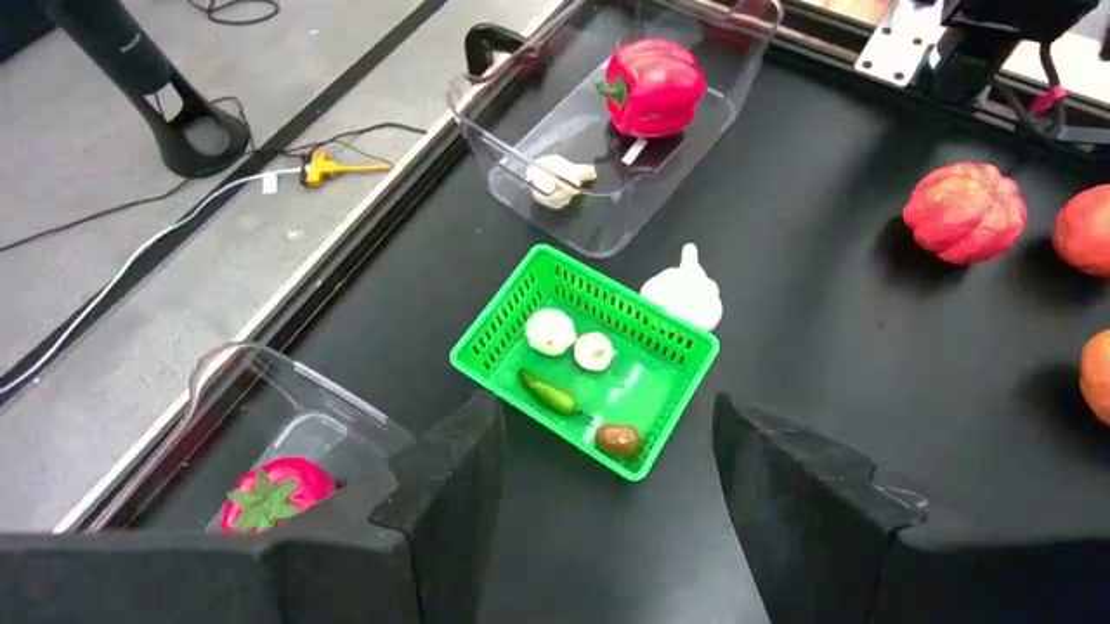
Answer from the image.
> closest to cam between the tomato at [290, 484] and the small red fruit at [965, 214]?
The tomato.
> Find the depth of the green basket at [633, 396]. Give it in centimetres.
42.1 centimetres.
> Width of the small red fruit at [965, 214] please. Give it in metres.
0.078 metres.
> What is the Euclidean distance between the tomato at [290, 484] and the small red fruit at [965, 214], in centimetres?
50.6 centimetres.
